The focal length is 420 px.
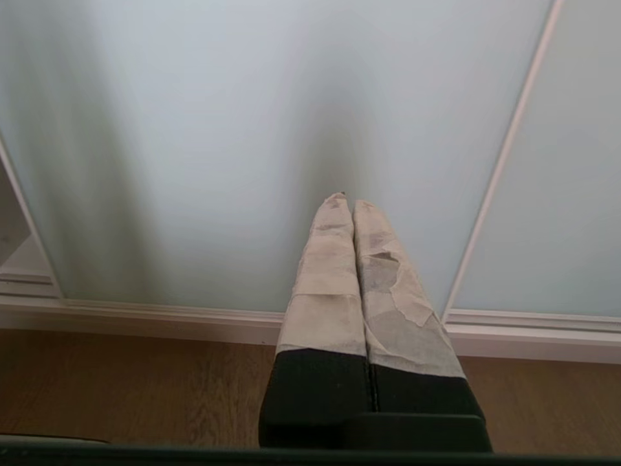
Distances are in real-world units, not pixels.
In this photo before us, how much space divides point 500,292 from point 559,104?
37.5 cm

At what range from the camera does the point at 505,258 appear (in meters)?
0.761

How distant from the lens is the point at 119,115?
2.053 ft

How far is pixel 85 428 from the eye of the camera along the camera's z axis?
2.415 feet

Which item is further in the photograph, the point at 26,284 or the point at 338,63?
the point at 26,284

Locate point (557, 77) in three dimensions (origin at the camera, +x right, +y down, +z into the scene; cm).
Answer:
(33.7, -21.2, 56.6)

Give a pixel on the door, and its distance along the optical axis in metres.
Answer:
[218,130], 0.634 metres

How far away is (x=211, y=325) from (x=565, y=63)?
2.506 ft

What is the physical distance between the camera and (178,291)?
841mm

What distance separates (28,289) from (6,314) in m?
0.063

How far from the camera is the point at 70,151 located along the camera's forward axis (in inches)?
26.16

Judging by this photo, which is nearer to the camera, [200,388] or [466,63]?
[466,63]

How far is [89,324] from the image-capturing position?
2.887 ft

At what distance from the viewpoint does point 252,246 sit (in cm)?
76.4

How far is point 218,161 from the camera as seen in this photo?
66.5cm

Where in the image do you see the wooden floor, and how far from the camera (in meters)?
(89, 388), 0.796 meters

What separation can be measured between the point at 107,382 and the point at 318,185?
0.565m

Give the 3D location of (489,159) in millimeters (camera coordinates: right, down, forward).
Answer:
(276, -113, 643)
